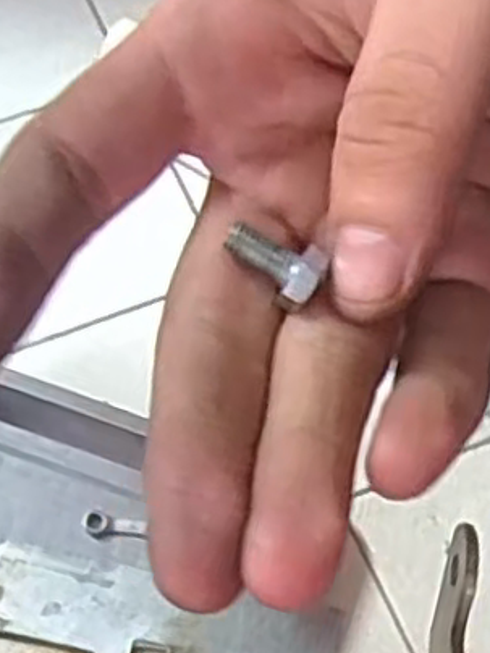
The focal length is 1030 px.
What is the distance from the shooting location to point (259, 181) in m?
0.172

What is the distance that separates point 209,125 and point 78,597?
0.304ft

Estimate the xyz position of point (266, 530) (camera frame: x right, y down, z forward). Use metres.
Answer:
(0.003, 0.027, 0.135)

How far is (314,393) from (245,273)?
24mm

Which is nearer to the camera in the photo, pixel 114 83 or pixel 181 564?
pixel 181 564

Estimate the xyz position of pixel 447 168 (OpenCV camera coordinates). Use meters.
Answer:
(0.029, -0.022, 0.150)

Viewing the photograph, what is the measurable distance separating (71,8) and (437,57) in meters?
0.893

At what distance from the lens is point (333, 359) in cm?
15.7

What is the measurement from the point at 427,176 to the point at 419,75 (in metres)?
0.014

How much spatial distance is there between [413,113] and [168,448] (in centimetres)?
5.8

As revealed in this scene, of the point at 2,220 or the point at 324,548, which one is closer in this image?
the point at 324,548

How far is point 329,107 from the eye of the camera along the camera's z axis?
17.2 cm

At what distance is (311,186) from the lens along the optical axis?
173 mm

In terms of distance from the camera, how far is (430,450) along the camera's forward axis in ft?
0.498

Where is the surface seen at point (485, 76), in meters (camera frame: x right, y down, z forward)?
(0.033, -0.034, 0.149)

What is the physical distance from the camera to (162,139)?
0.550 ft

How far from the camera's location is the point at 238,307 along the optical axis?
0.529 ft

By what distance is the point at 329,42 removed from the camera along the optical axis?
168 millimetres

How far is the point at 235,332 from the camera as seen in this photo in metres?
0.159
